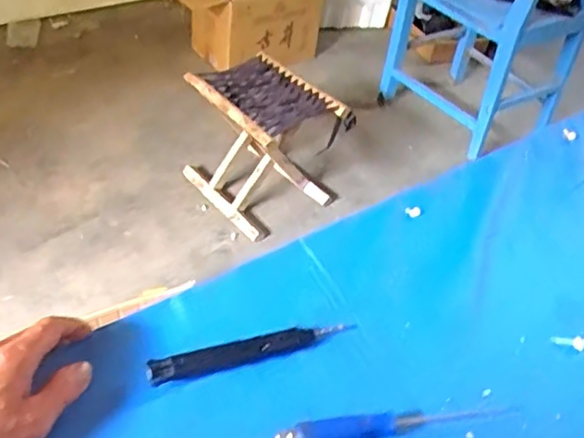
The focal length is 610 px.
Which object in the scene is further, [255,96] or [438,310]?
[255,96]

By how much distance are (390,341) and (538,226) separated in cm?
25.0

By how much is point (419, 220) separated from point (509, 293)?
117 millimetres

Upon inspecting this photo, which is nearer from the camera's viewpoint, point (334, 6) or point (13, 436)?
point (13, 436)

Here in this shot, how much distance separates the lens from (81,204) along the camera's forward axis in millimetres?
1462

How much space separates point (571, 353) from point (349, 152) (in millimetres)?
1167

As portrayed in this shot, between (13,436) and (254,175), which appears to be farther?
(254,175)

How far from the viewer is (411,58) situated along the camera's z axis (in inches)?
88.24

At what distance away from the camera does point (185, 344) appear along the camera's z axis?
0.487 meters

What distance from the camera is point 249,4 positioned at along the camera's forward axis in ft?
6.187

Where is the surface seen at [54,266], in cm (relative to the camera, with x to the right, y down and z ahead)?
(-54.8, 11.0, 139.2)

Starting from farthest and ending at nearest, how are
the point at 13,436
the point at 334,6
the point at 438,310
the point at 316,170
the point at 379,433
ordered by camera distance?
the point at 334,6
the point at 316,170
the point at 438,310
the point at 379,433
the point at 13,436

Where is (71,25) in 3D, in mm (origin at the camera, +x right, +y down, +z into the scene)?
(-834, -732, 2288)

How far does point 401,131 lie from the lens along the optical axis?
6.392ft

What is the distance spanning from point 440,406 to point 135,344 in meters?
0.248

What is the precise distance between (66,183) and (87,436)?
114.8 cm

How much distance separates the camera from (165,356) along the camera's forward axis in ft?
1.573

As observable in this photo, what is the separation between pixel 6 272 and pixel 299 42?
1.200 meters

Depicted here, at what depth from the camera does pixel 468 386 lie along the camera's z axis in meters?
0.505

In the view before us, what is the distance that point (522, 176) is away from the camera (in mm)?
722

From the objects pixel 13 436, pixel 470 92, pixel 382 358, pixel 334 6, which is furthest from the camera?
pixel 334 6

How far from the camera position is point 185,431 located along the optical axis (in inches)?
17.64

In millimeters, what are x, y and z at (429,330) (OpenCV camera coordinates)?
(123, 100, 546)
